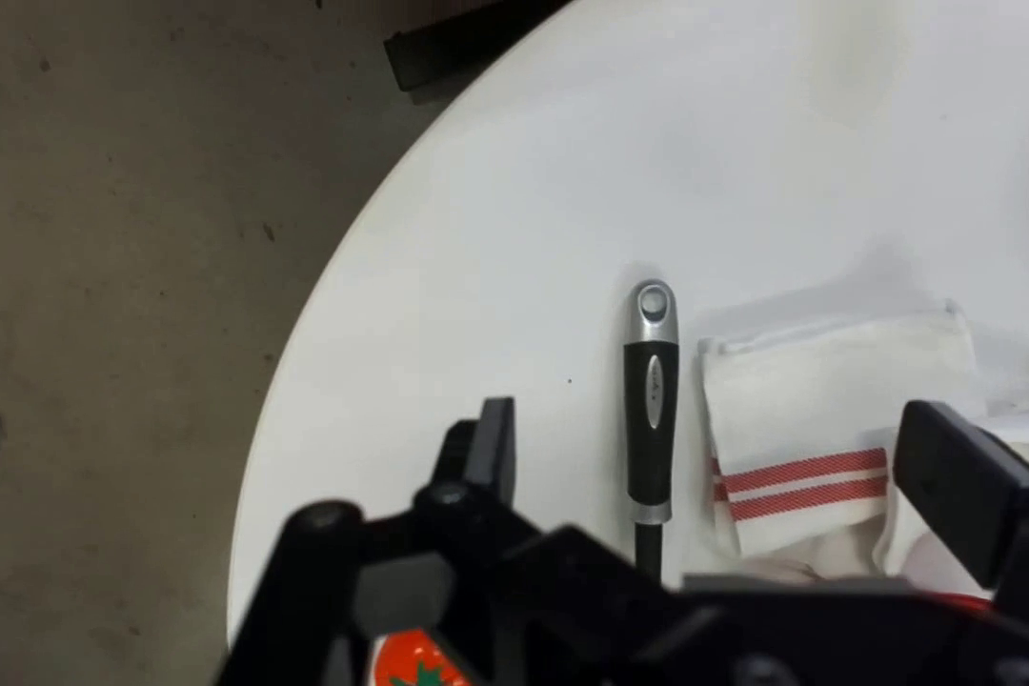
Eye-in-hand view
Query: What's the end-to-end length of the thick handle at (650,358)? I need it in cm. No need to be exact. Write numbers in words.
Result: Ten centimetres.
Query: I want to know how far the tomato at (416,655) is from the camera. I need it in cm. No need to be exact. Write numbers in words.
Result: Thirty-nine centimetres.
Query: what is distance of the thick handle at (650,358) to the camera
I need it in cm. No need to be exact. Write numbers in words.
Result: Thirty-seven centimetres.
